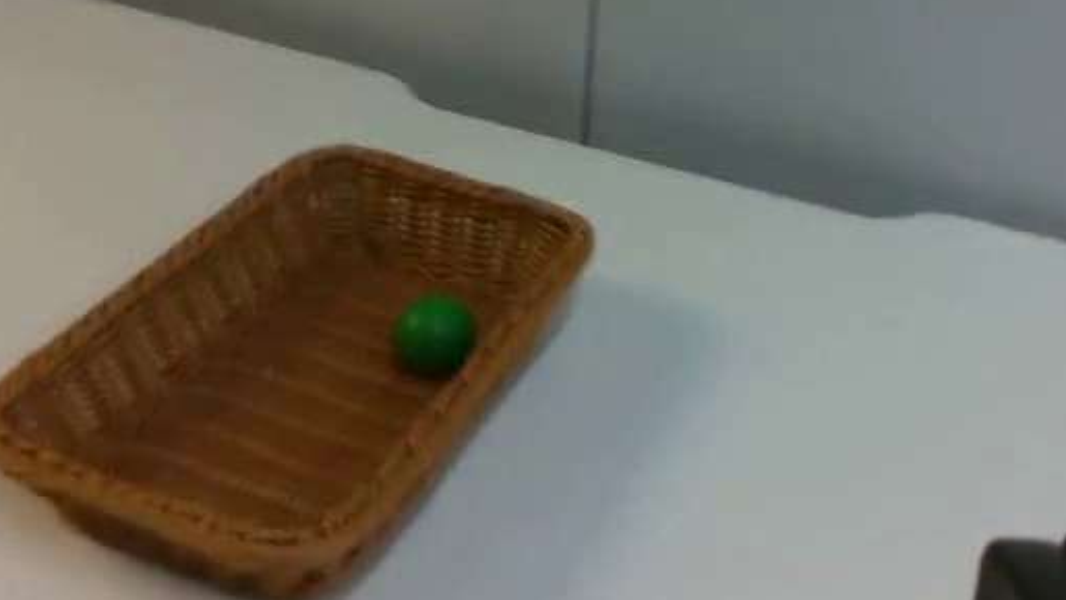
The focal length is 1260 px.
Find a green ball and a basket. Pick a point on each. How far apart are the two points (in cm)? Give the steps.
Green ball: pixel (433, 330), depth ≈ 66.8 cm
Basket: pixel (226, 425), depth ≈ 64.2 cm
Difference in the image plane ≈ 11.2 cm
Depth difference = 66.8 - 64.2 = 2.6 cm
Straight-line distance = √(difference in the image plane² + depth difference²) = √(11.2² + 2.6²) = 11.5 cm
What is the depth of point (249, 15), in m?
1.065
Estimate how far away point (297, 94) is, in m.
0.938
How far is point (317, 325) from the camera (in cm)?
71.1
